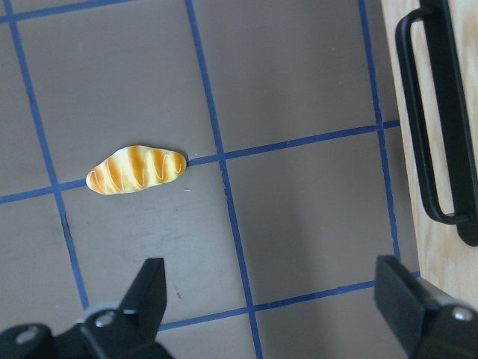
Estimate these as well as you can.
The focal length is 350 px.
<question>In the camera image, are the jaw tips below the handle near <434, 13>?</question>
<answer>Yes.</answer>
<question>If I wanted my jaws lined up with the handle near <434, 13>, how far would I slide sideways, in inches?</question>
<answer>Relative to the jaws, the side-to-side position of the handle near <434, 13> is 5.7 in to the right.</answer>
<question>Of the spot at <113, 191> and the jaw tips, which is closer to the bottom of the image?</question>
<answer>The jaw tips are nearer the bottom of the image than the spot at <113, 191>.</answer>
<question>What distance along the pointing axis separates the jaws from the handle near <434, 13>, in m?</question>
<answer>The forward distance from the fingertips along the approach axis to the handle near <434, 13> is 0.174 m.</answer>
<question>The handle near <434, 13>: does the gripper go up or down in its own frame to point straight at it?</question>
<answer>In the gripper frame, pointing straight at the handle near <434, 13> requires the gripper to move up.</answer>
